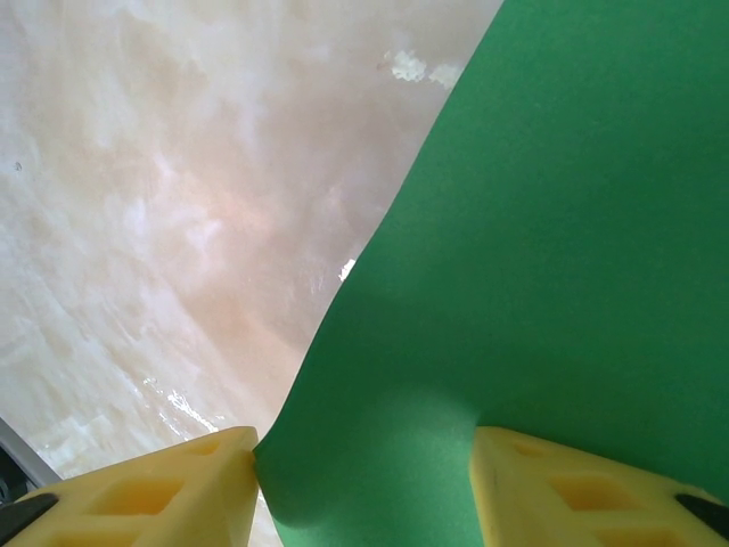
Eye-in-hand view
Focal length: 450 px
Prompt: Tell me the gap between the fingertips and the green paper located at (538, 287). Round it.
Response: 5 cm

